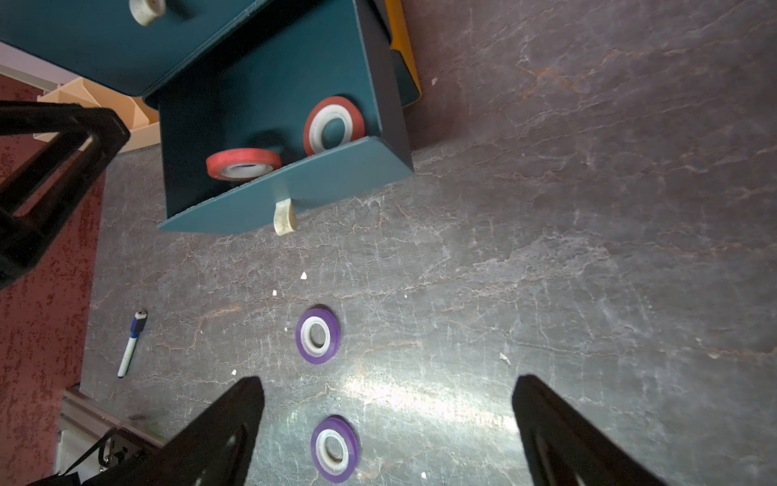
The purple roll at [336, 470] is positioned to the gripper's left.
In the pointing direction, the distance still to close between the jaws and the purple roll at [336, 470] is 85mm.
